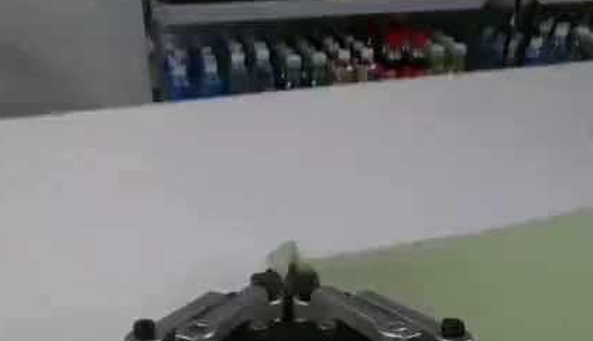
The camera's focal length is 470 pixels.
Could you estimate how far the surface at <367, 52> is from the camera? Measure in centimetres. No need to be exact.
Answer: Roughly 129 centimetres.
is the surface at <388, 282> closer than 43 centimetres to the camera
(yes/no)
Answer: Yes
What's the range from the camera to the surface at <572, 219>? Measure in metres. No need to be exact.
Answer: Roughly 0.30 metres from the viewpoint.
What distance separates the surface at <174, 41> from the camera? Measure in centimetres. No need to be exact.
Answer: I'd estimate 132 centimetres.
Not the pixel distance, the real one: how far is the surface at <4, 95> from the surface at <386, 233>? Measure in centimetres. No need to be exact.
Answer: ~170 centimetres
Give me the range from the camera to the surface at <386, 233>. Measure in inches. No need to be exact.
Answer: 11 inches or so.
